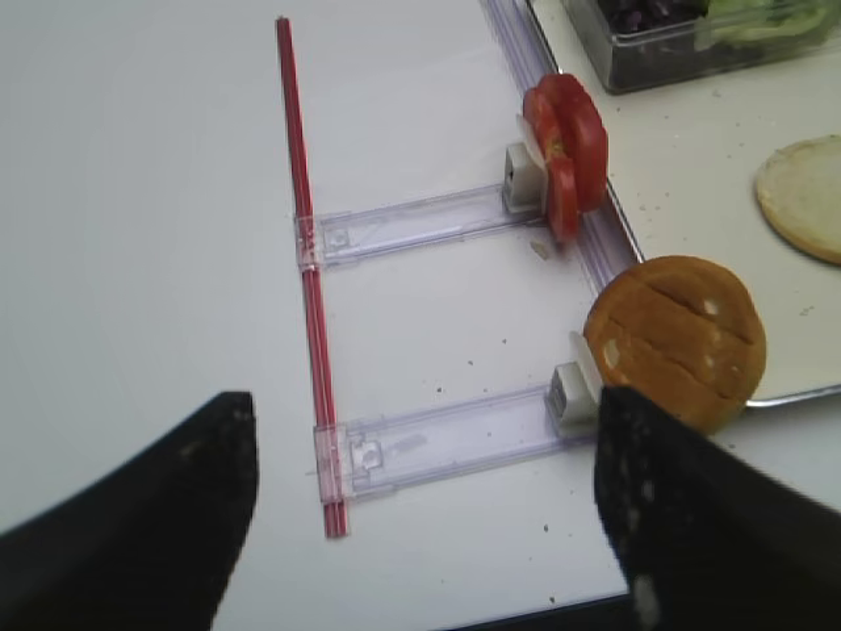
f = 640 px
Q1. Could you estimate how far the red plastic strip is from the fingertips of the gripper?
A1. 25.7 cm

